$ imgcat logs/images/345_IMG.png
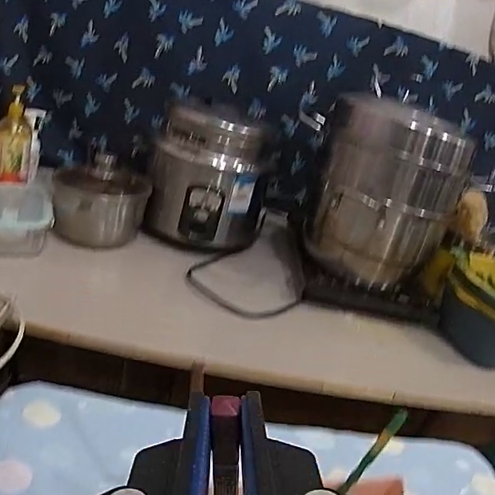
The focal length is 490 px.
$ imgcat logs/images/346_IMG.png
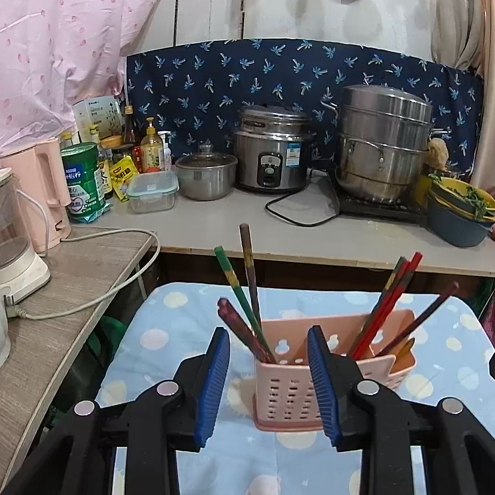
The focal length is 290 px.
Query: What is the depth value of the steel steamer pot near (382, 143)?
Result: The depth is 66.4 cm.
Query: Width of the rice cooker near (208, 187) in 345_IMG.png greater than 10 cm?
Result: yes
